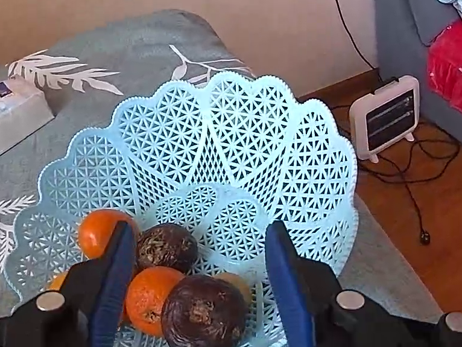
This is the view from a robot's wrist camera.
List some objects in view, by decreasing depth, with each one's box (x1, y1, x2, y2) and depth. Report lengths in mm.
1. white electric heater: [349, 75, 419, 163]; 1157 mm
2. dark purple passion fruit: [136, 223, 198, 273]; 212 mm

